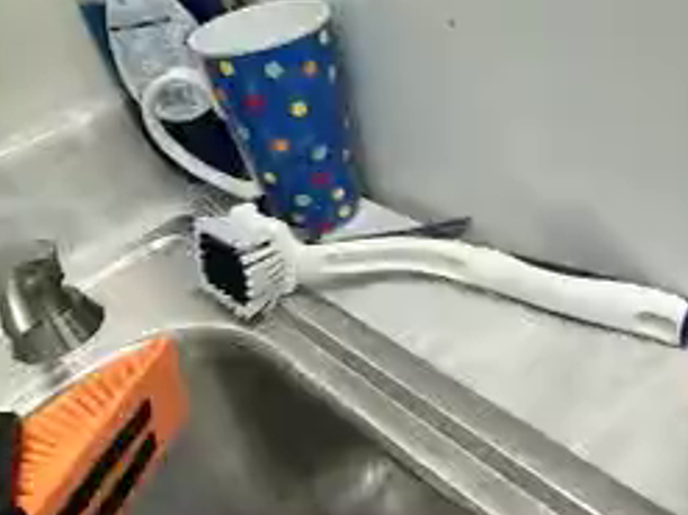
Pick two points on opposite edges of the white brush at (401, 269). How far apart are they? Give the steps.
Real size ~ 25.2 cm
Edge pixels: (199, 258), (639, 284)
Size in pixels = sqrt((639 - 199)**2 + (284 - 258)**2) = 441 px
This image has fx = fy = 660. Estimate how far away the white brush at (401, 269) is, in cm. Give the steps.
Distance from the camera = focal length * real size / size in pixels = 660 * 25.2 / 441 = 37.7 cm
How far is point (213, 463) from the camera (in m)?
0.425
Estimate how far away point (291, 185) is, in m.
0.429
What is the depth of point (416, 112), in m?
0.413
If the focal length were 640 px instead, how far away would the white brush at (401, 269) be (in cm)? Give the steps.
Distance from the camera = focal length * real size / size in pixels = 640 * 25.2 / 441 = 36.6 cm
